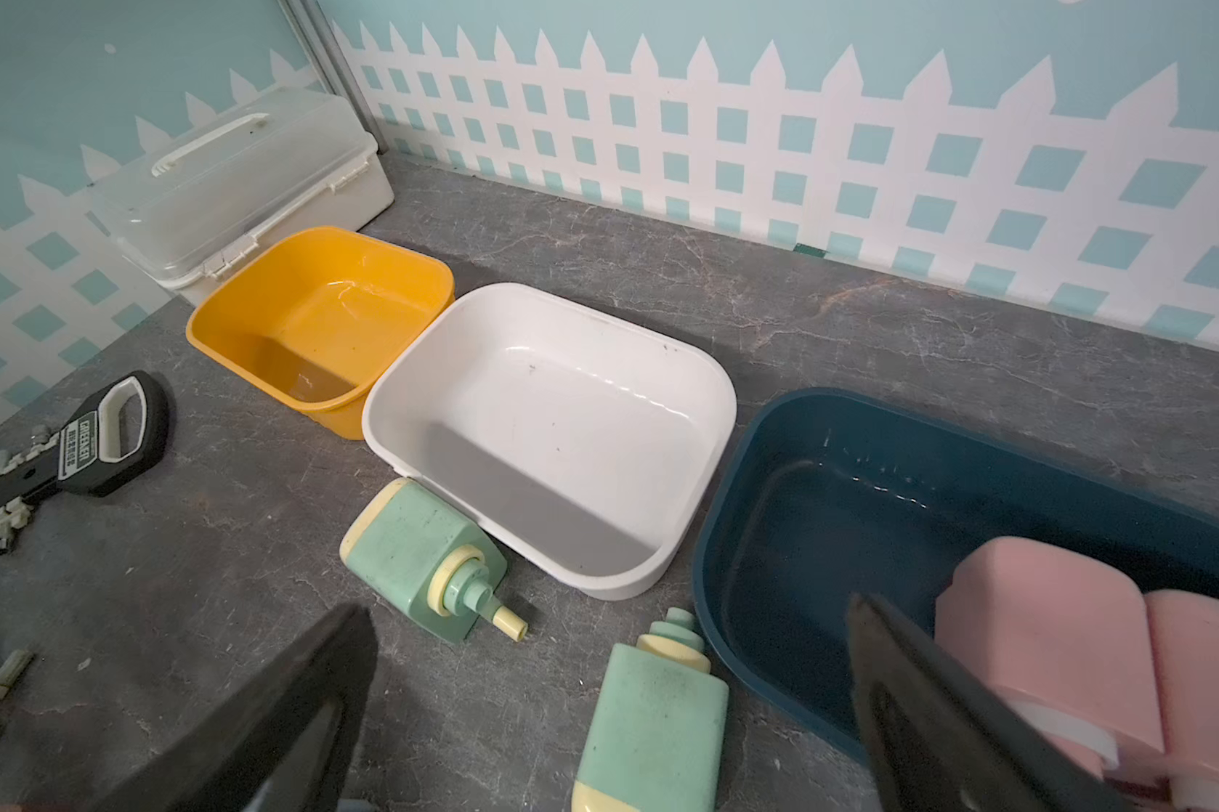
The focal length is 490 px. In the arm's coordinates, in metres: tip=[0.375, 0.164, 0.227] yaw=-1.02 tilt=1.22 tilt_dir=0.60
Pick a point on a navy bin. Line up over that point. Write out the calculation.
Navy bin: at (899, 420)
Going straight down, the gripper lands at: (657, 748)
Offset right in the image ≈ 0.150 m
Offset up in the image ≈ 0.145 m
Image right, in the arm's axes = (cos(yaw), sin(yaw)) = (cos(-1.02), sin(-1.02)) = (0.523, -0.852)
Image up, in the arm's axes = (-sin(yaw), cos(yaw)) = (0.852, 0.523)
Move = offset right · image right + offset up · image up = 0.150 · (0.523, -0.852) + 0.145 · (0.852, 0.523) = (0.202, -0.052) m
Goal = tip + move = (0.375, 0.164) + (0.202, -0.052) = (0.577, 0.112) m
Length of the move = √(0.202² + (-0.052)²) = 0.209 m
Lined up before moving (within 0.02 m)? 0.209 ≥ 0.02, so no
